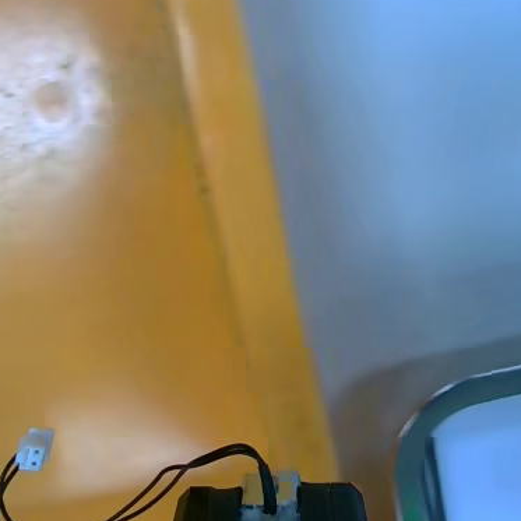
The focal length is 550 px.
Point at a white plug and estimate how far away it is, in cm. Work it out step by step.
Position in the image: (32, 450)
Opposite edges: (17, 450), (49, 450)
Apparent size = 49 - 17 = 32 px
Actual size ≈ 1.3 cm
Depth = focal length * actual size / apparent size = 550 * 1.3 / 32 = 22.3 cm
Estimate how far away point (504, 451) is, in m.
0.243
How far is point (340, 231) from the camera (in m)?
0.213
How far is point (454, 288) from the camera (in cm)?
22.3
